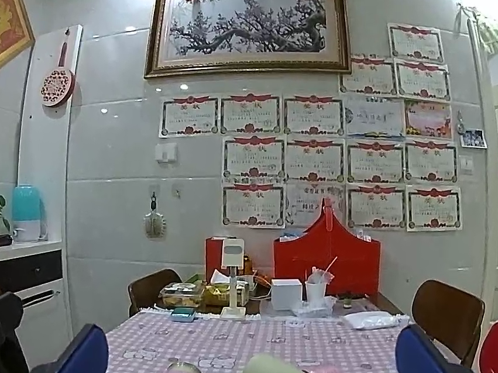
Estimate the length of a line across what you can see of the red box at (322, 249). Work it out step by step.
True size ≈ 42.7 cm
Endpoints: (272, 247), (380, 253)
Size in the image = √((380 − 272)² + (253 − 247)²) = 108 px
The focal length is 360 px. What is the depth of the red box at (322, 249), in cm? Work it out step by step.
Distance from the camera = focal length × true size / size in the image = 360 × 42.7 / 108 = 142.3 cm
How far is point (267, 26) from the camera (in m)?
1.552
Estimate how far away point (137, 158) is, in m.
1.658
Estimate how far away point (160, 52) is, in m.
1.622
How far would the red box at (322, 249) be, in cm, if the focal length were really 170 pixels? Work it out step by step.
Distance from the camera = focal length × true size / size in the image = 170 × 42.7 / 108 = 67.2 cm
